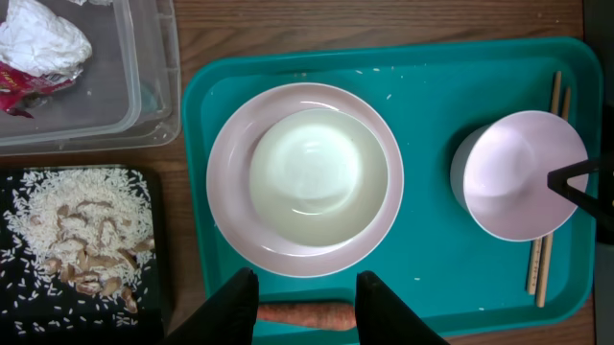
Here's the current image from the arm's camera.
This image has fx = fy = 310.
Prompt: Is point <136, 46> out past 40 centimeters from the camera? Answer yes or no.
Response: no

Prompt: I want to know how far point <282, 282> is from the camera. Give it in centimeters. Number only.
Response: 33

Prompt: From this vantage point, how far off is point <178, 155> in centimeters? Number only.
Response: 30

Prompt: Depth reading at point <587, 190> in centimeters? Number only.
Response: 33

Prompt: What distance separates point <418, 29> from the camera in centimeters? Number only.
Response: 30

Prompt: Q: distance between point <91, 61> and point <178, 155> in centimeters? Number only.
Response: 11

